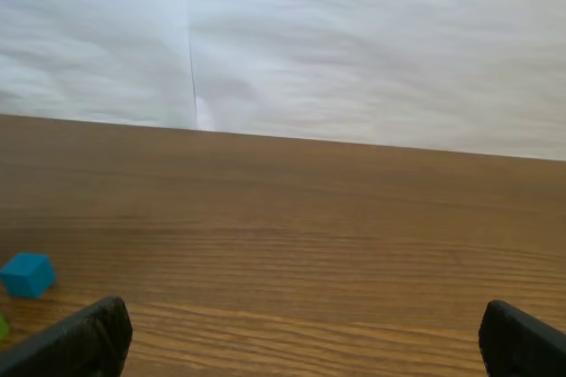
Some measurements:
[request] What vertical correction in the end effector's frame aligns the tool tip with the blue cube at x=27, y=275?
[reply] Down by 12.2 cm.
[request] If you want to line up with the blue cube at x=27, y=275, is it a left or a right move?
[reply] Left.
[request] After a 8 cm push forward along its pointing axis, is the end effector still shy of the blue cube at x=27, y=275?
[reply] Yes.
